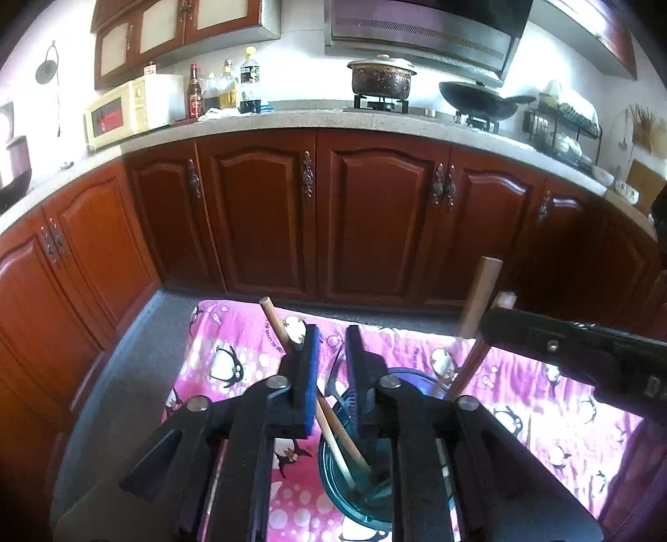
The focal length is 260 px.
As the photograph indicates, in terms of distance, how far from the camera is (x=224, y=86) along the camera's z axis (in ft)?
2.630

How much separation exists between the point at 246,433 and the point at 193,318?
34.5 centimetres

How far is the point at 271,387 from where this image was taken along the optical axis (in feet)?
0.270

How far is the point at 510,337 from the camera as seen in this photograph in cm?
9.0

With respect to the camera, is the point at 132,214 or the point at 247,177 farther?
the point at 132,214

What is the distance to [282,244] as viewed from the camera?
0.894m

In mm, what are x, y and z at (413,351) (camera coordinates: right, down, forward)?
(102, 96, 291)

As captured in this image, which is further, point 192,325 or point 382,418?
point 192,325

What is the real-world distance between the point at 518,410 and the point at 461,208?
2.140 ft

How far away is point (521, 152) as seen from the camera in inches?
22.47

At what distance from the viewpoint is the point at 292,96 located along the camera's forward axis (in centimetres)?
102.7

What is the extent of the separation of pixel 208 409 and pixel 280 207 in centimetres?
79.0

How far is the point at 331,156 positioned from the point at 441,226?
0.416m

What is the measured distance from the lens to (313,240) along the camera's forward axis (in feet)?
2.864

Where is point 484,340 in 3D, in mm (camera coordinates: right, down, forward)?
(73, 32, 104)

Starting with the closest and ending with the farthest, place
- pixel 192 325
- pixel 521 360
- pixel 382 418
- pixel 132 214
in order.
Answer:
pixel 382 418 < pixel 521 360 < pixel 192 325 < pixel 132 214

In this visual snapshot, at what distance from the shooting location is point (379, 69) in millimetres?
633
